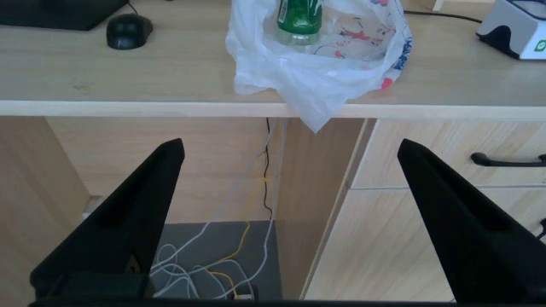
Input: please estimate depth for the surface at x=182, y=56
I need it in m. Roughly is fine. Digits only.
Output: 0.38
Input: Figure out whether the surface at x=421, y=270 or the surface at x=273, y=257 is nearer the camera.
Output: surface at x=421, y=270
Input: Depth of the surface at x=390, y=263 from the viewer? I need it in m. Roughly is fine. Digits only.
Output: 0.63
Input: Between the surface at x=267, y=162 and the surface at x=240, y=238, which is further from where the shot was taken?
Output: surface at x=240, y=238
Input: Less than 0.8 metres between the lens and the surface at x=194, y=214? (yes/no)
Output: no
